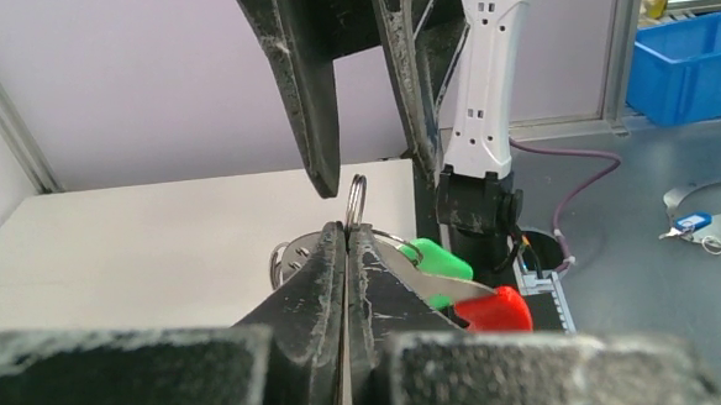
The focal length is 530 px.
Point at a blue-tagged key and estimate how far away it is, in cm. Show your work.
Pixel: (694, 222)
Opposite edges: (662, 235), (710, 215)
Apparent size = sqrt((710 - 662)^2 + (235 - 215)^2) = 52 px
Actual size ≈ 6.6 cm
Depth = focal length * actual size / apparent size = 530 * 6.6 / 52 = 67.3 cm
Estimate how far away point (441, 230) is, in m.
0.716
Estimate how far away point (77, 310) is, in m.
0.709
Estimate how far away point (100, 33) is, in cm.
83.7
